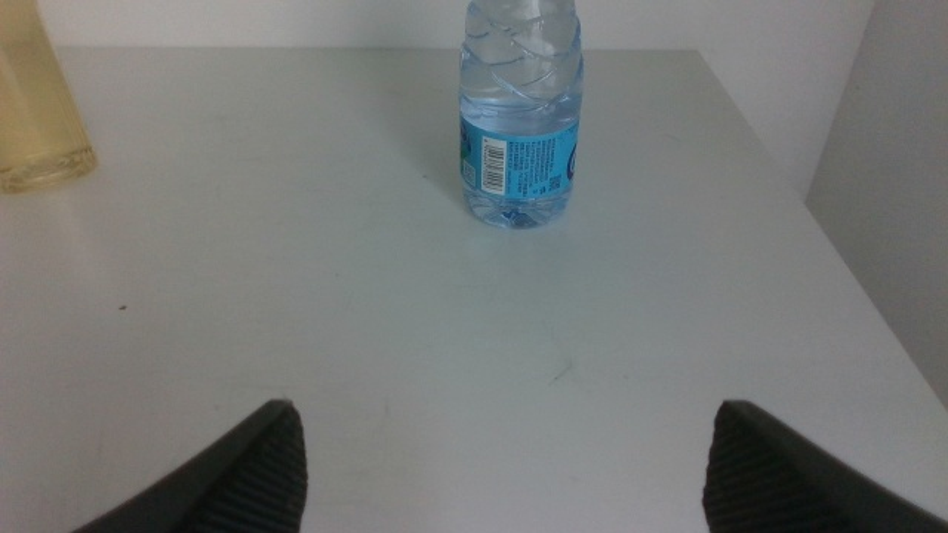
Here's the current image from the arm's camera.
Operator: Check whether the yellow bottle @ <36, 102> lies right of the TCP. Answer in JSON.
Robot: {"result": false}
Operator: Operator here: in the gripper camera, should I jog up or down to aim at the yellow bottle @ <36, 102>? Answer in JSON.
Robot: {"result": "up"}
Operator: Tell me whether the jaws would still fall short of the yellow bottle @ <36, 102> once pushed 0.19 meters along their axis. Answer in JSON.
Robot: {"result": true}
